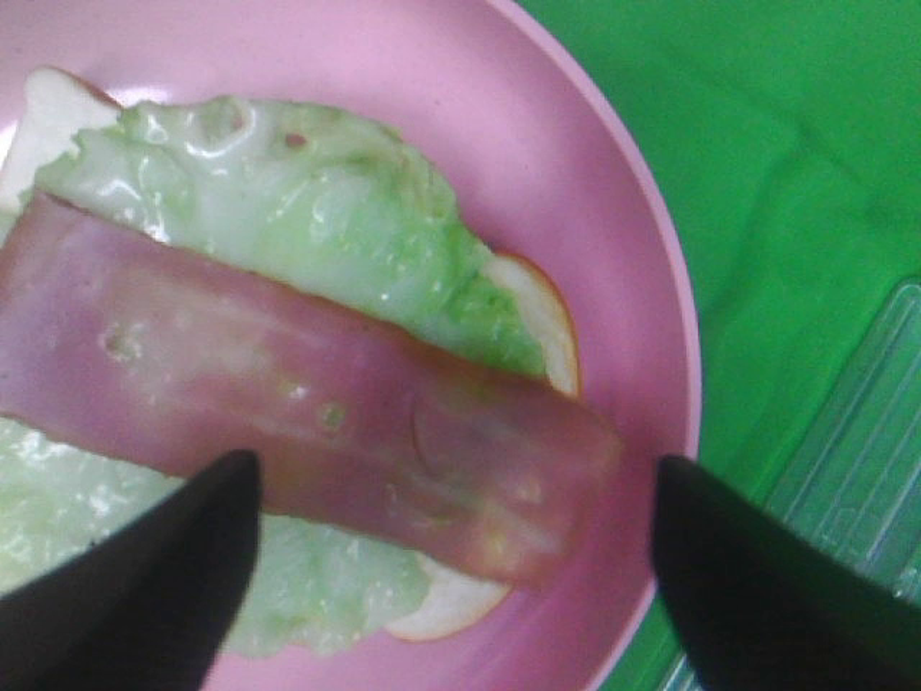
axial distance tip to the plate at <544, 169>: 64 mm
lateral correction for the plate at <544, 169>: right
